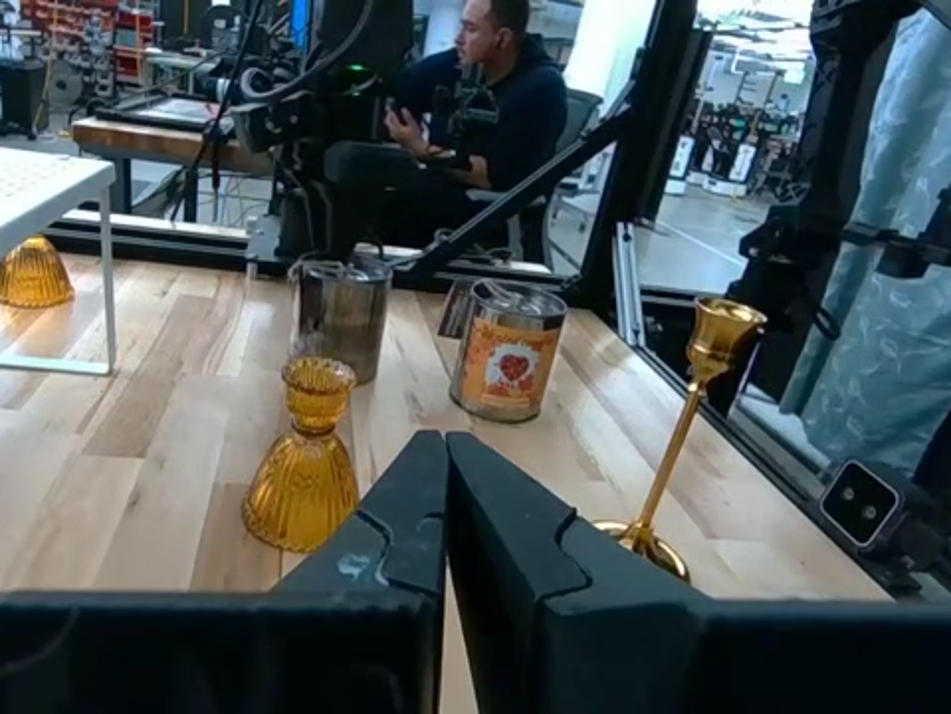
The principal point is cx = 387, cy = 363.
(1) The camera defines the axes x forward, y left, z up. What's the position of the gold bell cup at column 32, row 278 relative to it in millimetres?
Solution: 579, 322, 76
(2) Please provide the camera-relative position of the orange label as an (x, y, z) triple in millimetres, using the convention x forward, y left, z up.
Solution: 487, -92, 9
